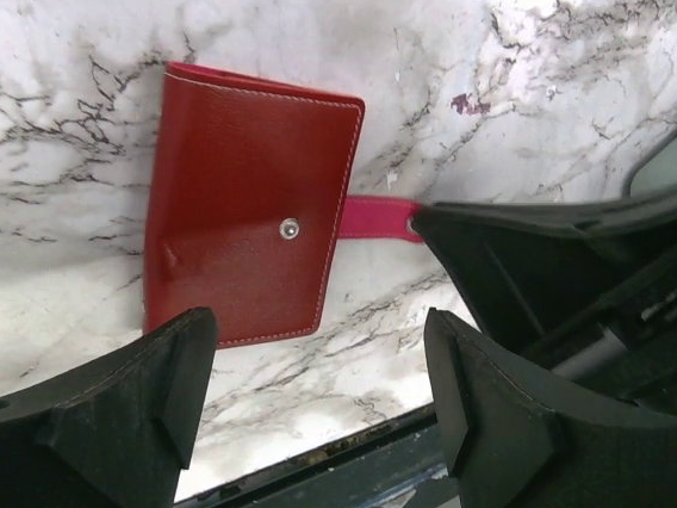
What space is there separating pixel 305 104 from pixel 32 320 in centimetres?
12.2

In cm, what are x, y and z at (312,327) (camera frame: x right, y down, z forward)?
(-1.2, 3.3, 21.3)

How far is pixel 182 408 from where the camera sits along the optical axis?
118 millimetres

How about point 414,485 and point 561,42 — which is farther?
point 414,485

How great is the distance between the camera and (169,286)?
0.552 ft

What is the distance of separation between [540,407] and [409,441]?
302 millimetres

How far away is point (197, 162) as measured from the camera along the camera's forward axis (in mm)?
151

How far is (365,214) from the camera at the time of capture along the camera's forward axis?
8.41 inches

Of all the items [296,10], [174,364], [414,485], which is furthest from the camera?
[414,485]

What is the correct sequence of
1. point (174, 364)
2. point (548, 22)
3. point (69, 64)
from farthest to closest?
1. point (548, 22)
2. point (69, 64)
3. point (174, 364)

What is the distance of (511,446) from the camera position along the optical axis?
77 mm

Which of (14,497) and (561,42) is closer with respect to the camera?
(14,497)

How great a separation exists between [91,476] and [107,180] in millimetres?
106

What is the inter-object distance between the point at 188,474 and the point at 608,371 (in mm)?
206

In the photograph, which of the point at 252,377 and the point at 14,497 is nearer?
the point at 14,497

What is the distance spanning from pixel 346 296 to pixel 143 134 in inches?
4.89

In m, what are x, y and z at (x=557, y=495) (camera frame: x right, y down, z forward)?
(0.030, 0.033, 0.062)

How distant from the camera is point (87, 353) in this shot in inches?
7.14

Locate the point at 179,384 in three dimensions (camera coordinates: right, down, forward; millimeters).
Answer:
(-40, 32, 116)

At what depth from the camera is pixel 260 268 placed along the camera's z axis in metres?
0.183

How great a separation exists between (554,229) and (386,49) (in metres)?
0.094

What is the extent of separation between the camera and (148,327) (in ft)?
0.571

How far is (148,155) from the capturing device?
15.7cm
